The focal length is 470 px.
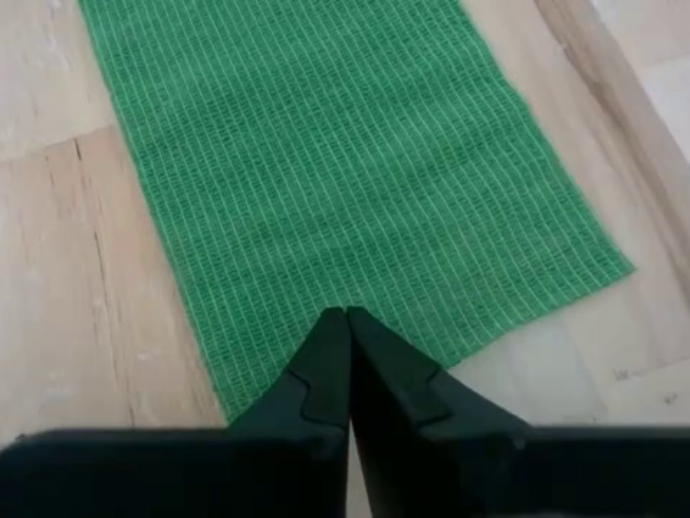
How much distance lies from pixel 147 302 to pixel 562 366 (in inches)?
3.89

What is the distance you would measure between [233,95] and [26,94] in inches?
2.34

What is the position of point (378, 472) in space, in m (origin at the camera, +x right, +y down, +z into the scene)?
(0.005, 0.035, 0.077)

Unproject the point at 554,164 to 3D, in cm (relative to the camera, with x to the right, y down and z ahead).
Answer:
(5.1, -2.3, 12.0)

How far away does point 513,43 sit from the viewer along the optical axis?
127 mm

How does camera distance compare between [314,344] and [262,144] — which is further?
[262,144]

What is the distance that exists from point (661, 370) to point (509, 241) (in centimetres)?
4.3

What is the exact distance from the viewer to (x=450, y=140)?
0.120m

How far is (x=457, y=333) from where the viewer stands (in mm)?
112

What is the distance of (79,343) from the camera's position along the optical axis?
0.358ft

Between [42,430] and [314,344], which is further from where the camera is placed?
[42,430]

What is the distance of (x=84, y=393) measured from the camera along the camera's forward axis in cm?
10.7

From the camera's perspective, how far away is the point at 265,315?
11.1 centimetres

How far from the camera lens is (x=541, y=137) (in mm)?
121

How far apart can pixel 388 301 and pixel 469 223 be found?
2.7cm

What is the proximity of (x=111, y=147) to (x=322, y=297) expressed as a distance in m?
0.069

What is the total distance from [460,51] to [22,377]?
139 millimetres

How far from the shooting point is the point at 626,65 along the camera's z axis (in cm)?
12.6

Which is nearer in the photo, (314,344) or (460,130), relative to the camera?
(314,344)

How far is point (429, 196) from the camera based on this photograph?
118 millimetres

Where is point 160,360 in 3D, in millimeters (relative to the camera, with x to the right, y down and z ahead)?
(-45, 24, 109)
